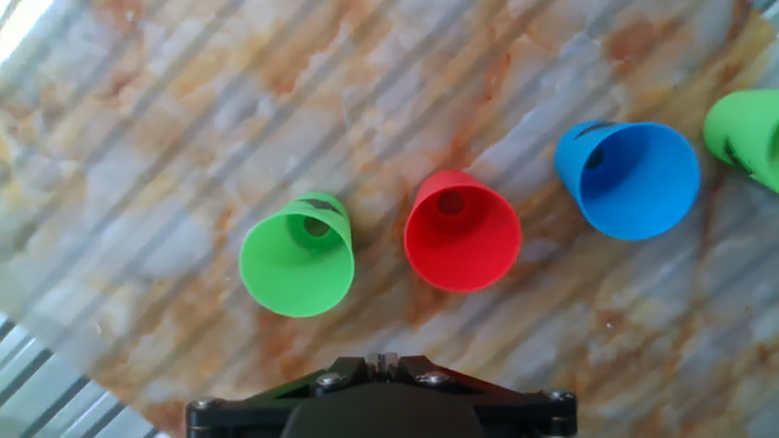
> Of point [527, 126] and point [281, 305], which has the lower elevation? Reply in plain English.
Point [527, 126] is lower.
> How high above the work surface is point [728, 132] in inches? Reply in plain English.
It's 1.6 inches up.
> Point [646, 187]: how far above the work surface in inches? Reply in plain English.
It's 1.9 inches up.
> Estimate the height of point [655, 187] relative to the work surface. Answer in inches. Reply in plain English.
Its height is 2.2 inches.
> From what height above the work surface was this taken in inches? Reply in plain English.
The camera is at 16.9 inches.
